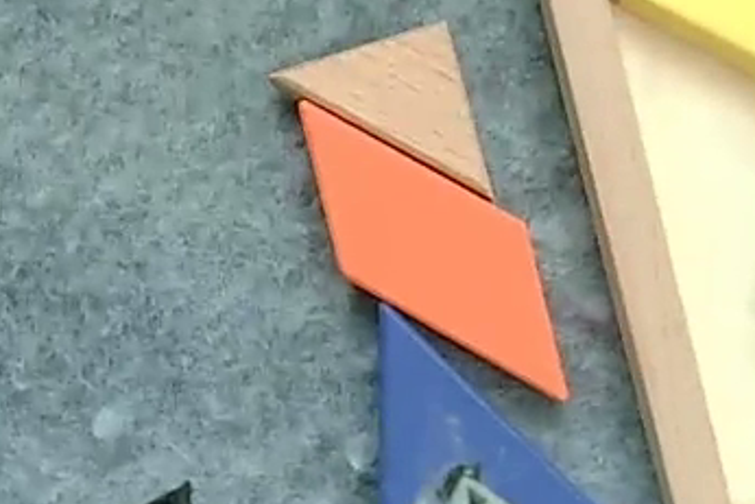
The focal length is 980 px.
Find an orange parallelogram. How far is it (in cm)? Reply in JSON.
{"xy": [435, 247], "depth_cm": 18.4}
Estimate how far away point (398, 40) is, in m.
0.18
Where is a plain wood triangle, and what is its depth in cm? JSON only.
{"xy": [406, 94], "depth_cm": 18.5}
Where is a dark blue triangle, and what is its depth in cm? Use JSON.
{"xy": [476, 452], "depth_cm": 18.4}
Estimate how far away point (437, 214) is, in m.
0.18
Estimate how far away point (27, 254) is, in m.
0.21
